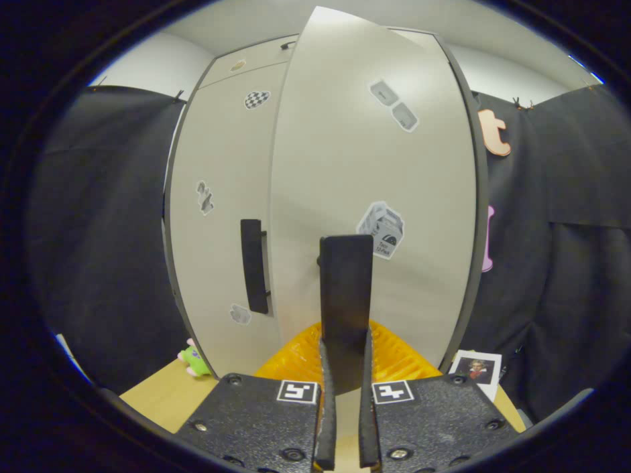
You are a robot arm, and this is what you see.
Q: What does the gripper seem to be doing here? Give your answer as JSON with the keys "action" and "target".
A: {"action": "pulling or pushing a door", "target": "black handle on the right cabinet door"}
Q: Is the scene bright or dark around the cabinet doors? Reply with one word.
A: Bright
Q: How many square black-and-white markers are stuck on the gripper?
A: Two
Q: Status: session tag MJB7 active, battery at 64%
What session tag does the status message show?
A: The session tag shown is MJB7.
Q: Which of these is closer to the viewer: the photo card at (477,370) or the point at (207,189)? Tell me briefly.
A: I'd say the point at (207,189).
